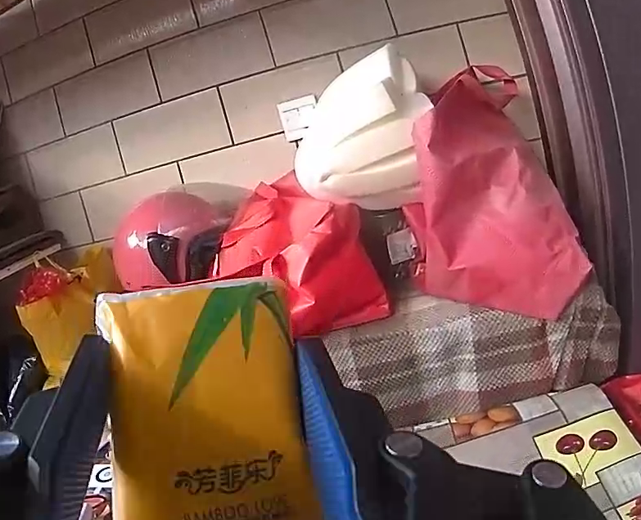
Q: How far is the yellow bamboo tissue pack at pixel column 212, row 433 from where the picture was taken? Answer in cm.
A: 10.5 cm
Q: For this image, determine the depth of pixel column 476, row 52. Answer in cm.
A: 98.0 cm
Q: is pixel column 540, row 350 further away than 40 cm from cam
Reply YES or NO.
A: YES
Q: Of pixel column 629, row 128 and pixel column 178, row 86, which one is farther from the camera?
A: Pixel column 178, row 86
Q: pixel column 97, row 216 vs pixel column 456, row 23, which is further away
A: Pixel column 97, row 216
Q: does pixel column 237, row 464 exceed 20 cm in distance from the camera
Reply YES or NO.
A: NO
